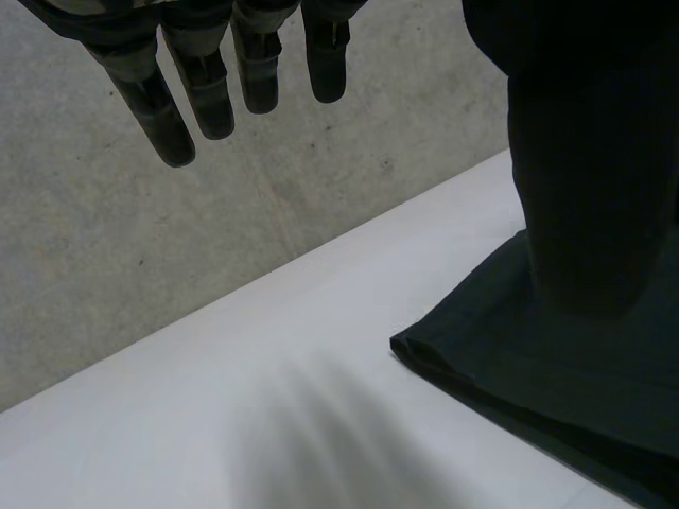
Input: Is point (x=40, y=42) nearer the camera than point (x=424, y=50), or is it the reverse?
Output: point (x=40, y=42)
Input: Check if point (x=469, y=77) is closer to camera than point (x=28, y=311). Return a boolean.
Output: false
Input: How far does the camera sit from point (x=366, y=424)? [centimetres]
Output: 27.0 cm
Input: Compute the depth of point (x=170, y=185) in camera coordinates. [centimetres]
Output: 59.0 cm
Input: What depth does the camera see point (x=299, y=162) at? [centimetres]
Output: 66.0 cm
